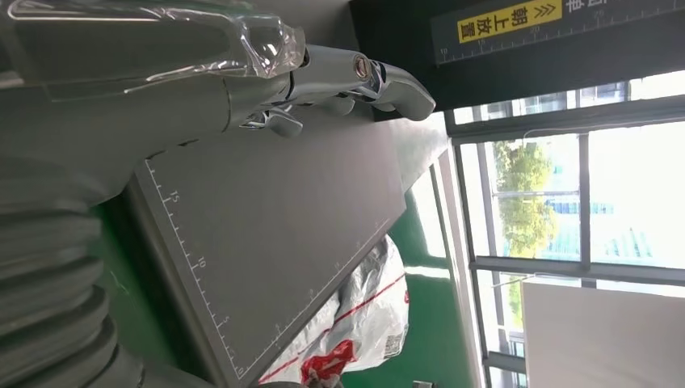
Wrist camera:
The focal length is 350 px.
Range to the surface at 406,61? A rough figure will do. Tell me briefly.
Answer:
Seen from the camera, the surface at 406,61 lies at a depth of 330 mm.
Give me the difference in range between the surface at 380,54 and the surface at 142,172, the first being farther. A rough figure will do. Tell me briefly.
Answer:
Measured from the camera, the surface at 380,54 sits behind the surface at 142,172 by 166 mm.
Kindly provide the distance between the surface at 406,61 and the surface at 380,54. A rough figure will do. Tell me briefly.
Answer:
From the surface at 406,61 to the surface at 380,54 it is 28 mm.
